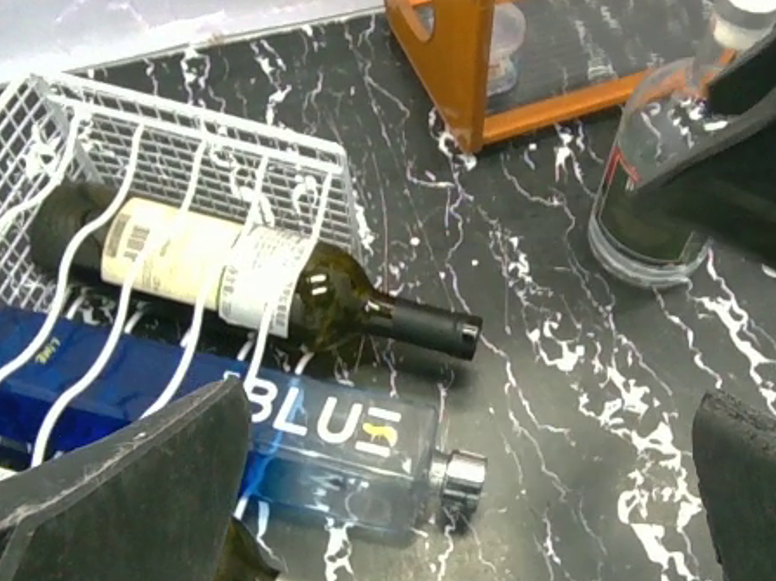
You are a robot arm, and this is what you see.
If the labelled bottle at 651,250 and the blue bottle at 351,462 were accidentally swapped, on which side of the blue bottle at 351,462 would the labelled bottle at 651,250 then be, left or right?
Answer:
left
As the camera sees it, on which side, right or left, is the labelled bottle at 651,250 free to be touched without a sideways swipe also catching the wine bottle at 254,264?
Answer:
right
